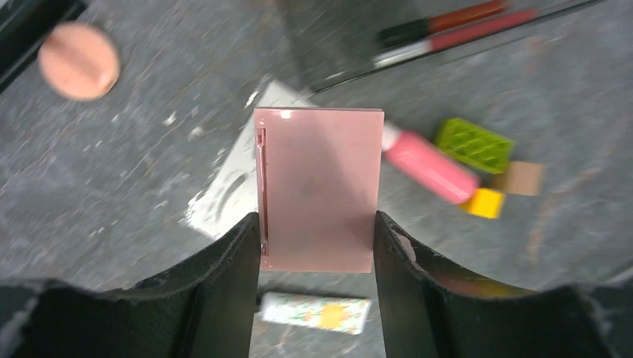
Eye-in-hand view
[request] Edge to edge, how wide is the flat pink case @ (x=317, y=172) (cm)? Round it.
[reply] 5 cm or so.
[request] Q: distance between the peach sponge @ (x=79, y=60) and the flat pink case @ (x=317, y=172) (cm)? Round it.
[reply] The distance is about 25 cm.
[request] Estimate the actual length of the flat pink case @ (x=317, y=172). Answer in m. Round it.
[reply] I'd guess 0.07 m.
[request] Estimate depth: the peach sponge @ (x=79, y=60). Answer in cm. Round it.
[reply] About 26 cm.
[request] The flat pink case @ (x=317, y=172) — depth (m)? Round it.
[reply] Roughly 0.13 m from the viewpoint.
